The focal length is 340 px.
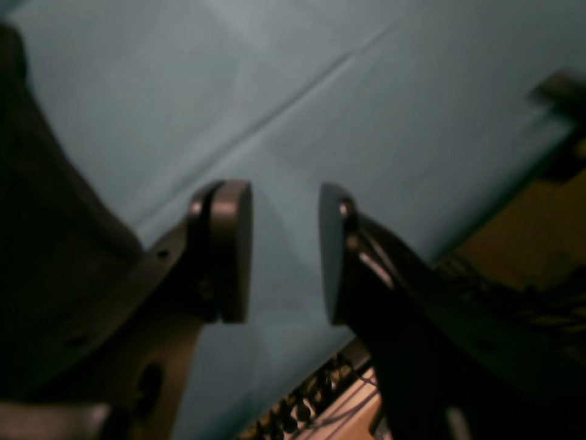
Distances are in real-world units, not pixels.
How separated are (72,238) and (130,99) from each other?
144 mm

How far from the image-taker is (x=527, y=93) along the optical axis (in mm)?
256

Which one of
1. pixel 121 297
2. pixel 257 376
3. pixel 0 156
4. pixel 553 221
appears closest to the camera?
pixel 121 297

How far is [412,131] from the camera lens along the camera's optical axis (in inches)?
10.40

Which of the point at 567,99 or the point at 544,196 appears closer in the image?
the point at 567,99

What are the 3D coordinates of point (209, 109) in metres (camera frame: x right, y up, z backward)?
(-0.077, 0.101, -0.305)

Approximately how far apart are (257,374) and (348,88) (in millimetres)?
236

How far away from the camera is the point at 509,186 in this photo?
0.241 m

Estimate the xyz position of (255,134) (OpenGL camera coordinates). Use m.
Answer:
(-0.033, 0.074, -0.289)

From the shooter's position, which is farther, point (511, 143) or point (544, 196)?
point (544, 196)

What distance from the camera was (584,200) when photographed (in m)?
0.937

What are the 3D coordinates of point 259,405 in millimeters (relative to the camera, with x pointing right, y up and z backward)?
(-22, -123, -222)

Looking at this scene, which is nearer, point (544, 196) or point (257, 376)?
point (257, 376)

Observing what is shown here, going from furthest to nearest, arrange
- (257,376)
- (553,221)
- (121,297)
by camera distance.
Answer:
(553,221)
(257,376)
(121,297)

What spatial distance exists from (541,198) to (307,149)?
0.957 metres

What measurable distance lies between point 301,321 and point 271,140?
14.9 cm

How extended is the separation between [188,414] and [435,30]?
14.01 inches

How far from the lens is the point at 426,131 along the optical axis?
0.262 m

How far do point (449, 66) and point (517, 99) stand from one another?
0.057 m

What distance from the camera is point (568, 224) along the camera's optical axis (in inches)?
36.14

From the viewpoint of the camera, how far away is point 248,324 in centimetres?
23.7

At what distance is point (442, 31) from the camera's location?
11.31 inches

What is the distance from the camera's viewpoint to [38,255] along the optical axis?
27.9cm
